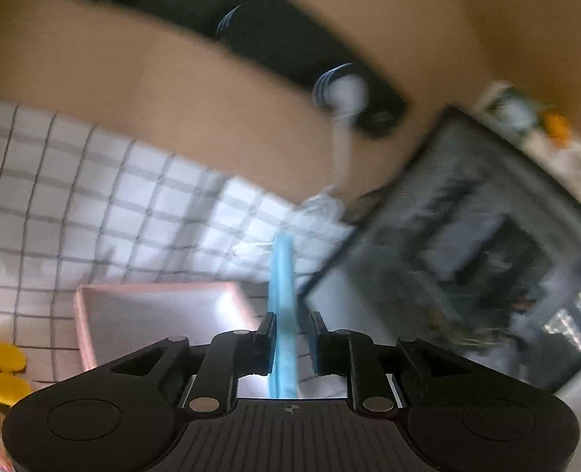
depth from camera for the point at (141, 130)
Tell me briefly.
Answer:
27.0 centimeters.
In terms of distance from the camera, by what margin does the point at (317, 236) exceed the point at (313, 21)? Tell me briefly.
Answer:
By about 18.8 centimeters.
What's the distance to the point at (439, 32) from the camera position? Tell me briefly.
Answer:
Close to 29.7 centimeters.
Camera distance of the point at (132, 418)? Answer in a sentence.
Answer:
The camera is 4.9 centimeters from the point at (132, 418).
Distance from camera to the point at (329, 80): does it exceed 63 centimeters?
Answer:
No
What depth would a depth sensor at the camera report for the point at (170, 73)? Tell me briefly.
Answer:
24.2 centimeters or so.
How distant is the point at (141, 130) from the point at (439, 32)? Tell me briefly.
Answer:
Close to 40.7 centimeters.
